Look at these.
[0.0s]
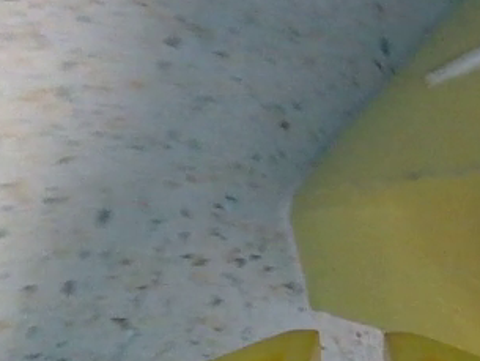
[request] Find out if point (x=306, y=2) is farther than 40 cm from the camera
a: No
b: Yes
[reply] a
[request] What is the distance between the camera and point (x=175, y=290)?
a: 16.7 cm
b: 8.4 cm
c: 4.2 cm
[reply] a
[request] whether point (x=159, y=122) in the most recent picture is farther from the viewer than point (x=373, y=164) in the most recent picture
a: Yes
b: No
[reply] a
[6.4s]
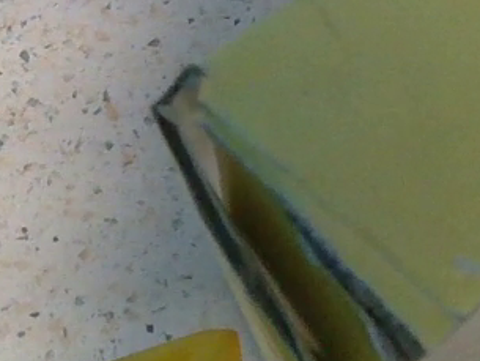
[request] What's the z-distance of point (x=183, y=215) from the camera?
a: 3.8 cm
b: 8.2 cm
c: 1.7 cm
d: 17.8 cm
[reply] d
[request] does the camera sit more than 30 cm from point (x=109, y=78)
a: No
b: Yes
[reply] a
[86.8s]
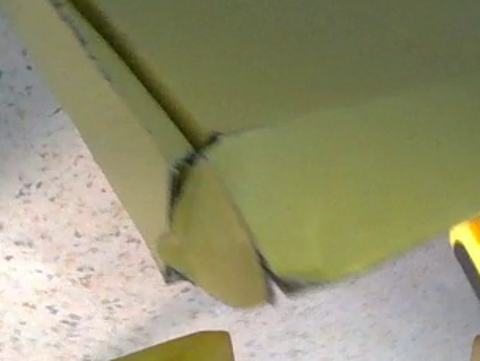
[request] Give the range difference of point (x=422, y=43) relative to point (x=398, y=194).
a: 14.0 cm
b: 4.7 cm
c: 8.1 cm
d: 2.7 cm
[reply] d
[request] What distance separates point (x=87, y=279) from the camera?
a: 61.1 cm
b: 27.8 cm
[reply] b
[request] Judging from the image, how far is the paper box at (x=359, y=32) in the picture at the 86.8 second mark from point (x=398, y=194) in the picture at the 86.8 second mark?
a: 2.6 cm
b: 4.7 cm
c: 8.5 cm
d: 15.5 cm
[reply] b
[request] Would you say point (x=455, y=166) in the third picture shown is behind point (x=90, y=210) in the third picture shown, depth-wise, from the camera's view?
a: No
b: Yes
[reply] a
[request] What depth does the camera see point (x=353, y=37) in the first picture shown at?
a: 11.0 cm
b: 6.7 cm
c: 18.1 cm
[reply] c
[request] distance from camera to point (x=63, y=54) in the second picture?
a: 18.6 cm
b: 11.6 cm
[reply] a
